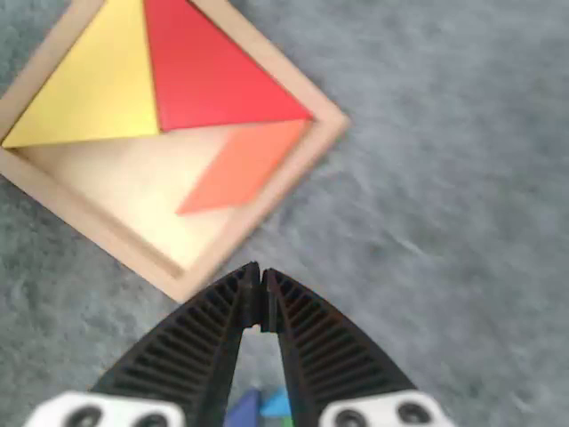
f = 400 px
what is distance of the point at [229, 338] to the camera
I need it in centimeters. 9.9
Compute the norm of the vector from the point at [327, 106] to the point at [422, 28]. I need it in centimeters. 5.7
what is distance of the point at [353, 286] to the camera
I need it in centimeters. 21.3
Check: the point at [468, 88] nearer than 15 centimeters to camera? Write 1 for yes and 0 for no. 0
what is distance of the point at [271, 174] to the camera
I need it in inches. 7.5
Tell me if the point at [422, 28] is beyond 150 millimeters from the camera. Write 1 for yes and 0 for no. 1
